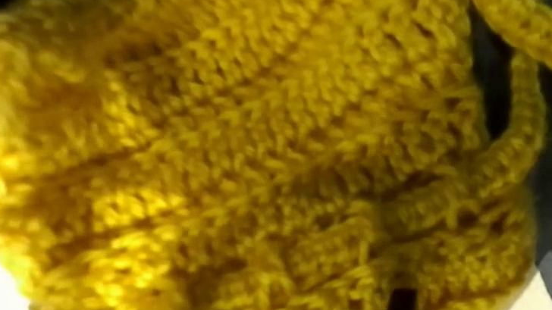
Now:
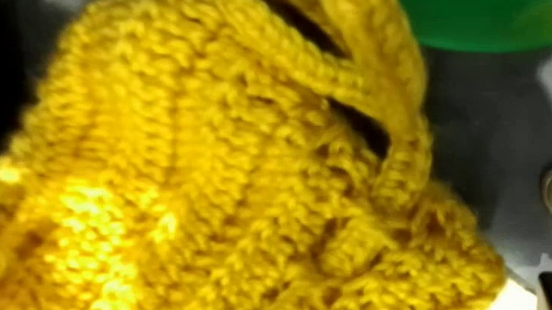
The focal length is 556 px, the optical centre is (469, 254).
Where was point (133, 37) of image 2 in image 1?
out of view
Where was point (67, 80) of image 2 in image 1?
out of view
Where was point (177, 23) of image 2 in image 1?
out of view
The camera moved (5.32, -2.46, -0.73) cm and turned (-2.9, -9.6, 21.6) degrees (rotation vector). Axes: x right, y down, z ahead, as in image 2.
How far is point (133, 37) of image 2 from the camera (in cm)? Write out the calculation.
Match in image 1: out of view, so can't triangulate
Depth by eye ~ 14.7 cm
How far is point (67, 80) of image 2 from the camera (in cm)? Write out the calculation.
Match in image 1: out of view, so can't triangulate
Depth by eye ~ 15.7 cm
